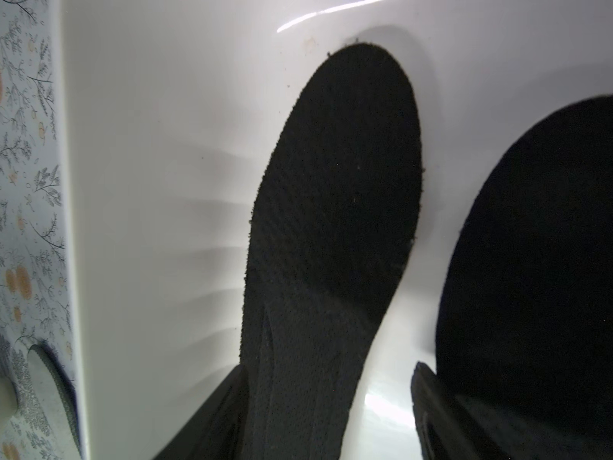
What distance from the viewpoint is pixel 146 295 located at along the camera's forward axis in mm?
109

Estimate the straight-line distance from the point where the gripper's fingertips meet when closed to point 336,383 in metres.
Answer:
0.027

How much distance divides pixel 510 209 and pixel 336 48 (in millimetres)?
84

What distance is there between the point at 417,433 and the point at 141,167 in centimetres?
12.3

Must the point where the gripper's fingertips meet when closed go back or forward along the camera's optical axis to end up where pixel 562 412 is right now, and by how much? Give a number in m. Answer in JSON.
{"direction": "back", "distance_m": 0.021}

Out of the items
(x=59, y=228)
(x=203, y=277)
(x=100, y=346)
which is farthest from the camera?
(x=59, y=228)

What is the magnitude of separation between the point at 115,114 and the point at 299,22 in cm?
7.6

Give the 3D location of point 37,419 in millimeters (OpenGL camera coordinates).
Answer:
(-349, -231, -365)

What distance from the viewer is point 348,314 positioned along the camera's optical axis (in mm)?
109

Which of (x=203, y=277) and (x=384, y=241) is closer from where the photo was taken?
(x=384, y=241)

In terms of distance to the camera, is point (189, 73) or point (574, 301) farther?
point (189, 73)

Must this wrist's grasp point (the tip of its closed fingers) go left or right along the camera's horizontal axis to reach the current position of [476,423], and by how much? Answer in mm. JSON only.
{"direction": "right", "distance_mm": 34}

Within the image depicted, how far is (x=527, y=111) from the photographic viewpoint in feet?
0.248

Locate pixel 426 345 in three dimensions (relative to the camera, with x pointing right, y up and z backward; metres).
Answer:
(0.049, -0.044, -0.101)

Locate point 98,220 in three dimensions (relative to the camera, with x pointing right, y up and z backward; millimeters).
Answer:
(-70, 3, -93)

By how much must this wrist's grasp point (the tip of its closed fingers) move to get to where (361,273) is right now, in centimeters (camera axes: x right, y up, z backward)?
(1.4, 3.5, -0.9)

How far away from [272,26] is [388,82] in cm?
5.5

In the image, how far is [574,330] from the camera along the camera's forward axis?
0.072 metres

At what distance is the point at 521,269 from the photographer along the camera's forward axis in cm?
7.8

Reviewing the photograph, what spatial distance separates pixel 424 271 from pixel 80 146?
4.88 inches

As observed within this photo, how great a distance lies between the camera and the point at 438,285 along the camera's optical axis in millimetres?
96

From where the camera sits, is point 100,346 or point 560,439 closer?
point 560,439

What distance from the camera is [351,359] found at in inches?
4.40

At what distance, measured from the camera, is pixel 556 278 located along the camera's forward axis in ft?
0.240

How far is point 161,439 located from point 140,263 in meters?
0.081

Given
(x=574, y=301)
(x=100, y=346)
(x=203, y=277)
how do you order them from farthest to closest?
(x=203, y=277) → (x=100, y=346) → (x=574, y=301)

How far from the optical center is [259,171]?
0.421 feet
